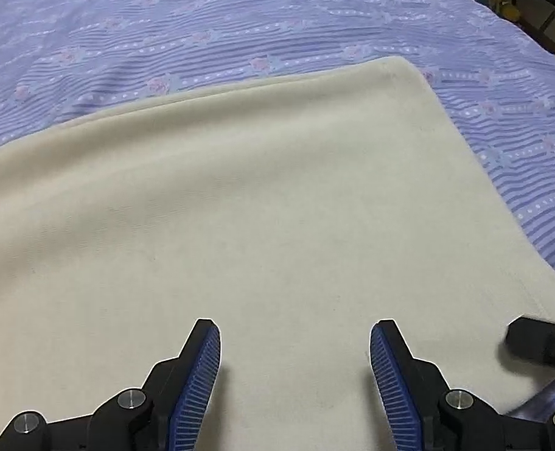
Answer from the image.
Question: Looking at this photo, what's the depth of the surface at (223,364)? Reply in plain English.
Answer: Roughly 5.6 inches from the viewpoint.

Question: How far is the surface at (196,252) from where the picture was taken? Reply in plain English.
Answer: Its depth is about 6.8 inches.

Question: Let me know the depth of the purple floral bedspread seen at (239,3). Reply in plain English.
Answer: Somewhere near 14.5 inches.

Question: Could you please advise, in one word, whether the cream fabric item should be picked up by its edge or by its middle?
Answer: Edge

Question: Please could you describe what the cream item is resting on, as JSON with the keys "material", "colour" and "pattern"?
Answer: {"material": "fabric", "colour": "purple", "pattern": "floral with wavy stripes"}

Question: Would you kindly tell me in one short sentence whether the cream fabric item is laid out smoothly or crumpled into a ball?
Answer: It is laid out smoothly.

